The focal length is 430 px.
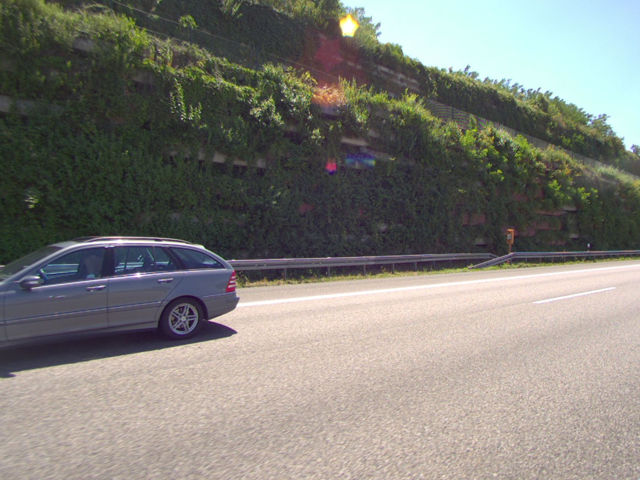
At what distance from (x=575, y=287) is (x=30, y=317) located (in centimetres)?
1417

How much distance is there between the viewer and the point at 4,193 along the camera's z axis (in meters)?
12.5

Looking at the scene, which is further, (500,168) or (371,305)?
(500,168)

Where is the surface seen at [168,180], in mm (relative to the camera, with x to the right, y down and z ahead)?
(-5323, -2020, 15212)

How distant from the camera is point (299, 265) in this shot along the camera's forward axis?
48.5ft

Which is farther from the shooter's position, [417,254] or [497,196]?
[497,196]

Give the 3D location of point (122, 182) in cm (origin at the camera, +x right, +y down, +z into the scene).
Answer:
(-637, -178, 1403)

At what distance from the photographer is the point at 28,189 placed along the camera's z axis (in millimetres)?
12117

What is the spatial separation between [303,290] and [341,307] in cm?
303

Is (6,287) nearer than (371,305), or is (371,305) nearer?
(6,287)

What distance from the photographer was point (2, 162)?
481 inches

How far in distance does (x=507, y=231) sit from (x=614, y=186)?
25.3m

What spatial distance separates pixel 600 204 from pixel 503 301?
40.0 metres

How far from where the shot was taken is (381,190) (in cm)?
2172

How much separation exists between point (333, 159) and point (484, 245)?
45.4ft

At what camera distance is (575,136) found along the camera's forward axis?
55108 mm

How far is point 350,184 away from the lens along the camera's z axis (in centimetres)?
2091

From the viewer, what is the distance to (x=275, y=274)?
16662 millimetres

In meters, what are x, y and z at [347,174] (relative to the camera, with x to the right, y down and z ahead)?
(1.36, -3.12, 21.21)

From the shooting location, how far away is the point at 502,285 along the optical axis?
45.3ft

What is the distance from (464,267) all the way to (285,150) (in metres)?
10.1

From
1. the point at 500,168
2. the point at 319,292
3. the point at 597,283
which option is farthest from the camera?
the point at 500,168

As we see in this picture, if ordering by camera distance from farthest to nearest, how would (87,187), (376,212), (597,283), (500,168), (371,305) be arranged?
(500,168) > (376,212) > (597,283) > (87,187) > (371,305)
